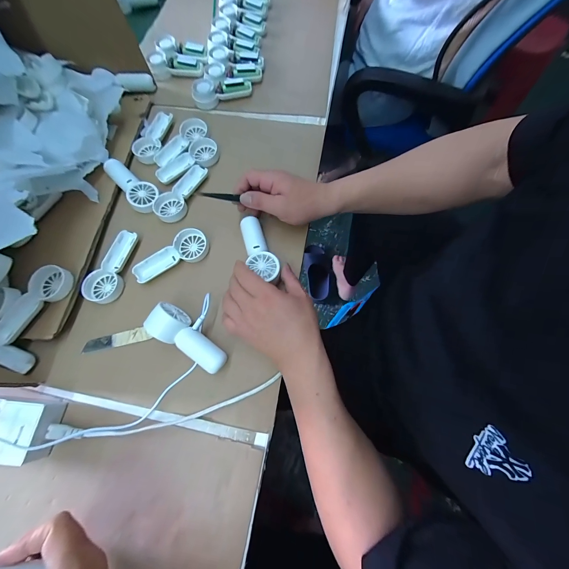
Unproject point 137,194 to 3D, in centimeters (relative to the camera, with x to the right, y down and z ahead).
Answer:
(-23.0, -14.1, 39.7)

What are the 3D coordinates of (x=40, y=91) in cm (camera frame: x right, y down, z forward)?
(-36.5, -28.8, 37.9)

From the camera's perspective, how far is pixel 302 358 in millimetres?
278

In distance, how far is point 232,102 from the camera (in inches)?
19.16

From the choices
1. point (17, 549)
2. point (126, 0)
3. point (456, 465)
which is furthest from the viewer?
point (126, 0)

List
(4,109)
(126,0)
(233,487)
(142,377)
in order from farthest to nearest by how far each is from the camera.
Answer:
(126,0)
(4,109)
(142,377)
(233,487)

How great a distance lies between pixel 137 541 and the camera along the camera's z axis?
0.269 m

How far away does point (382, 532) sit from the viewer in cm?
21.8

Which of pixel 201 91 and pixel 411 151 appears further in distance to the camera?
pixel 201 91

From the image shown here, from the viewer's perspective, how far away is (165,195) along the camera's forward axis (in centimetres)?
40.0

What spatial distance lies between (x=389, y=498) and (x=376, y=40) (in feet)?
3.012

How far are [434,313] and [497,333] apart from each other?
6.1cm

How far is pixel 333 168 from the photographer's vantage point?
3.494 feet

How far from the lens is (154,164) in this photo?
17.05 inches

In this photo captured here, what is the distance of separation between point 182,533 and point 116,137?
619 millimetres

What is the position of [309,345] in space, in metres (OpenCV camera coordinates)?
(0.028, 0.068, 0.282)

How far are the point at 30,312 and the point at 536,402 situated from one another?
1.756 feet

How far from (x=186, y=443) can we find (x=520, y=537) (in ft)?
0.981

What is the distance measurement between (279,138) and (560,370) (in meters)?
0.496

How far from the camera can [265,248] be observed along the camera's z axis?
0.355 m

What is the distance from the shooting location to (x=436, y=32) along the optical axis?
1.939 feet

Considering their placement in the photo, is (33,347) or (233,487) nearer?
(233,487)
